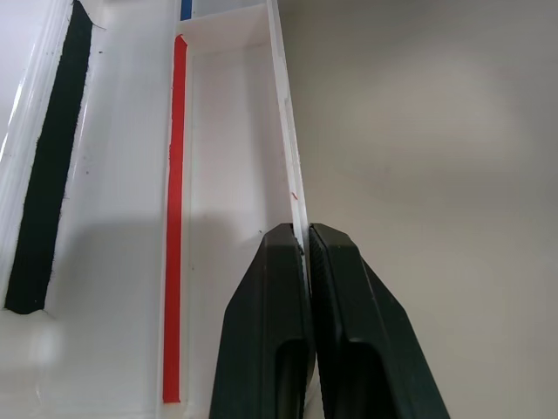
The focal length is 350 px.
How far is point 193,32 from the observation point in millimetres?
140

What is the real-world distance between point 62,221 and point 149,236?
3.0cm

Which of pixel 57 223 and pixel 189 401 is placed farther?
pixel 57 223

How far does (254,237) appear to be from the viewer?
0.367ft

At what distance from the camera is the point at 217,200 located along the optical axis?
4.68 inches

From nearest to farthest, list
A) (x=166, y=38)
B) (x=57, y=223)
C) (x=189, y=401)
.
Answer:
(x=189, y=401)
(x=57, y=223)
(x=166, y=38)

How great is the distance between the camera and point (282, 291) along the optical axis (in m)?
0.065

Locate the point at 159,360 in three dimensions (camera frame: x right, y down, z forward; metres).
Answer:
(-0.034, 0.043, 0.099)

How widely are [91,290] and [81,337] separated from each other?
1.4 centimetres

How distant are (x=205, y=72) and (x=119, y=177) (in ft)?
0.179

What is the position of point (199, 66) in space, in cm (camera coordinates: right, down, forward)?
(-3.3, -5.9, 14.1)

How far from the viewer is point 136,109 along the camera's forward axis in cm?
13.4

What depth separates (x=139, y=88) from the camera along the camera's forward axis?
13.7cm

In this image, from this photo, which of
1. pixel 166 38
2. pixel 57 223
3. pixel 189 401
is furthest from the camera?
pixel 166 38

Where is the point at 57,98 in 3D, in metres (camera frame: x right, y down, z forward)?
(-0.081, -0.041, 0.124)

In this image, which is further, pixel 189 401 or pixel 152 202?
pixel 152 202

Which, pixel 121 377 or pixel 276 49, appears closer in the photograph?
pixel 121 377

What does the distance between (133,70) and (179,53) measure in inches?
0.78

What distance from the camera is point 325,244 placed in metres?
0.077

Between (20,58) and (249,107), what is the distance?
0.258 ft

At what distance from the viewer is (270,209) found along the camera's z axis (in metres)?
0.114

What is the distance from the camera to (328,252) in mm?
74

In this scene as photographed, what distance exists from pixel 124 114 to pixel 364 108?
0.092m
